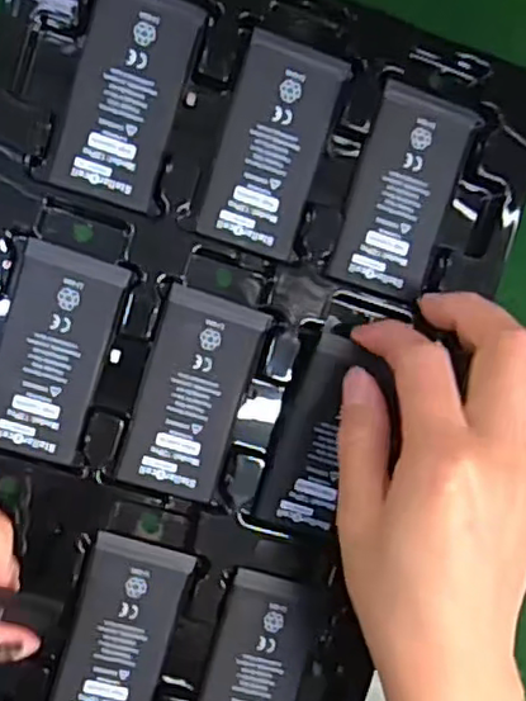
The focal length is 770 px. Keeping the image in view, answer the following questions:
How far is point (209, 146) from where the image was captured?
0.32 meters

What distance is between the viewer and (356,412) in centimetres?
30.5

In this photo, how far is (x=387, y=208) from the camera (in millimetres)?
338

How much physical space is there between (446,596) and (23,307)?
19.4cm

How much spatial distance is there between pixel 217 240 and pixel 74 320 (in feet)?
0.22

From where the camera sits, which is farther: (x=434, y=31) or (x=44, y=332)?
(x=434, y=31)

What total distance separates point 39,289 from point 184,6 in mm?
128

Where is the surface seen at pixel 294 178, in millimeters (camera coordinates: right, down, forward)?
(12, -72, 329)

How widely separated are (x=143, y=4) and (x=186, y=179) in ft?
0.23

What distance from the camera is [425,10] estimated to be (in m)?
0.34

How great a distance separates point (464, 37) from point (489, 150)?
0.162 feet

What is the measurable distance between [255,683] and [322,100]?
25.2 cm

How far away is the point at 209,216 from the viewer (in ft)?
1.06

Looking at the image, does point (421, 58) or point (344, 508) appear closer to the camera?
point (344, 508)

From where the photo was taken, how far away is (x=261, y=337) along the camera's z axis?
328 mm

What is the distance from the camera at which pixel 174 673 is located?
324mm

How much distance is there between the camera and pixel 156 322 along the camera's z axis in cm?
31.8

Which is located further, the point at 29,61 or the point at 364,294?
the point at 364,294

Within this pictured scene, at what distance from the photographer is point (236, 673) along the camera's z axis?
1.081ft

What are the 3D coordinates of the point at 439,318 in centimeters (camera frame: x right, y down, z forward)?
(7.1, -1.2, 32.4)

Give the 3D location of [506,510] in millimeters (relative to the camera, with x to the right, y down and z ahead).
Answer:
(85, 57, 279)
